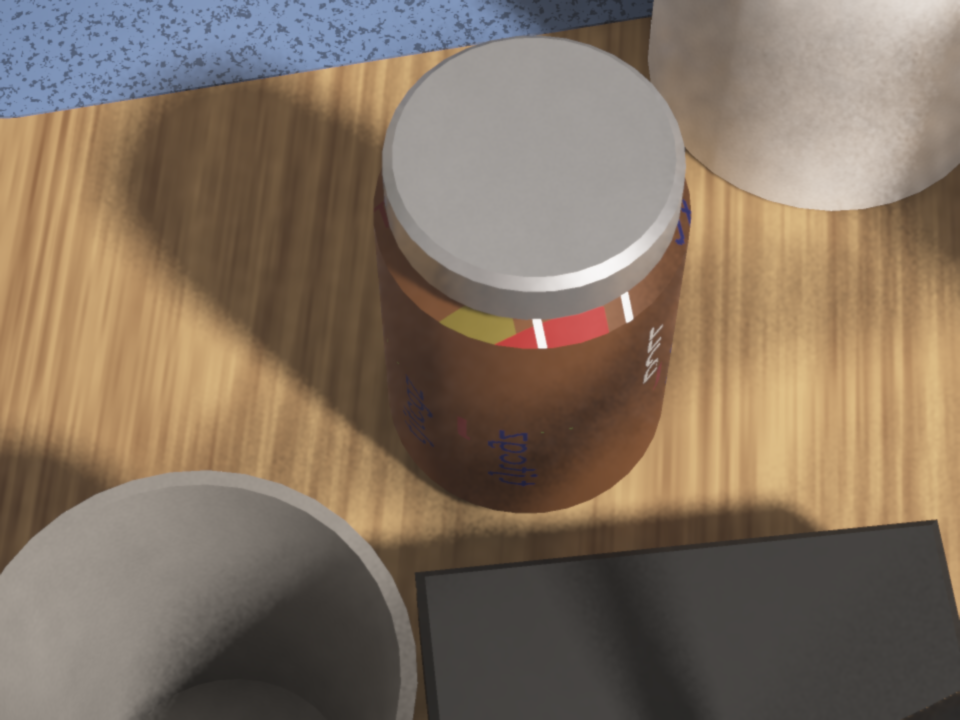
Input: The jar at (530, 270) — depth?
Output: The jar at (530, 270) is at a depth of 0.417 m.
Input: What is the true 3D distance from the spot at pixel (291, 228) to the jar at (530, 270)?
Output: The real-world distance between the spot at pixel (291, 228) and the jar at (530, 270) is approximately 0.141 m.
Input: i need the depth for the spot at pixel (291, 228)
Output: The spot at pixel (291, 228) lies at roughly 0.545 m from the camera.
Input: Does the gap between the lens and the spot at pixel (40, 717) exceed 0.3 m?
Output: yes
Input: Depth to the spot at pixel (940, 63), please.
Output: The camera's distance to the spot at pixel (940, 63) comes out to 0.496 m.
Input: camera to the spot at pixel (170, 191) distance pls
Output: The estimated depth of the spot at pixel (170, 191) from the camera is 0.550 m.
Input: depth from camera for the spot at pixel (958, 59)
Output: Judging by eye, the spot at pixel (958, 59) is 0.498 m from the camera.
Input: Say whether the spot at pixel (935, 649) is located less than 0.3 m from the camera that shot this.
Output: no
